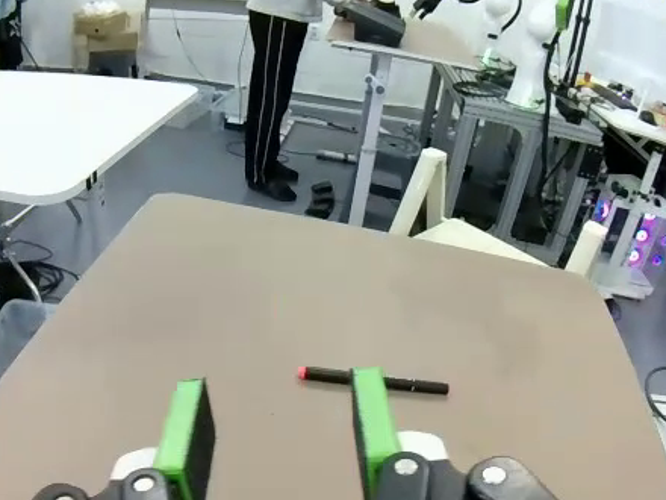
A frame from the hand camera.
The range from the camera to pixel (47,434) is 35.4 cm.
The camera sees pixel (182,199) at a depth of 69.7 cm.
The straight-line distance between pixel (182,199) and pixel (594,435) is 55.6 cm.
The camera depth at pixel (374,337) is 52.3 cm.
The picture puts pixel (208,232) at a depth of 63.3 cm.
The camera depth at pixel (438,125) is 285.6 cm.
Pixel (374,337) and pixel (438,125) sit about 250.6 cm from each other.
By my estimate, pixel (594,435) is 44.7 cm from the camera.
